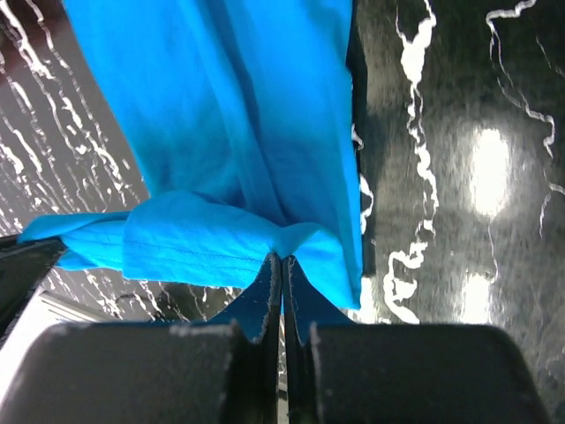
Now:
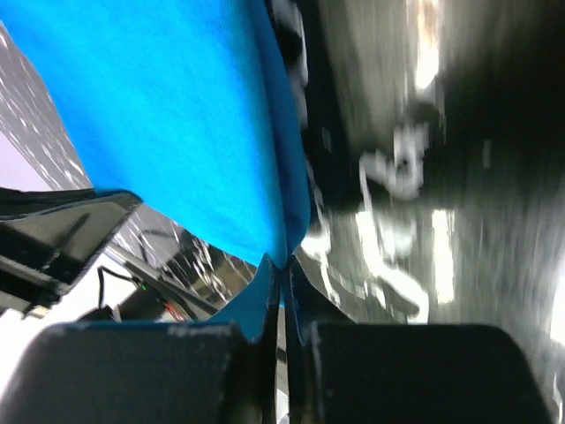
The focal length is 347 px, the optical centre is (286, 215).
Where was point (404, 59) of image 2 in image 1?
[420, 216]
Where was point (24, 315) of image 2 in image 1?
hidden
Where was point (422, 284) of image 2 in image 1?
[416, 314]
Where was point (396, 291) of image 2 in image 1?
[400, 319]
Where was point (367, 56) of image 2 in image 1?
[403, 212]
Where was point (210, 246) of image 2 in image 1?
hidden
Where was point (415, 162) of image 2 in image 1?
[420, 254]
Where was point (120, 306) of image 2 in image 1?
hidden
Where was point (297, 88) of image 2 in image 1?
[363, 219]
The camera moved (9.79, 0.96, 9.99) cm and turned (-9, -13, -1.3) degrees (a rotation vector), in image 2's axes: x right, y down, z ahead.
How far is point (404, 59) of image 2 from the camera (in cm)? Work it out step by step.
Same point in image 1: (420, 216)
Lens distortion: small
With the camera's turn undone = (420, 216) rotated by (9, 13, 1.3) degrees = (524, 162)
Disparity in x = 524 − 404 = 120 px
Pixels from centre = 524 − 286 = 238 px
Depth = (focal length × move right − pixels from centre × move ahead) ÷ disparity = (347 × 9.79 − 238 × 9.99) ÷ 120 = (3397.13 − 2377.62) ÷ 120 = 1019.51 ÷ 120 = 8.5 cm
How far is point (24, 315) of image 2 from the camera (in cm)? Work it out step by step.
Same point in image 1: hidden, so can't triangulate
Estimated depth ≈ 23.2 cm
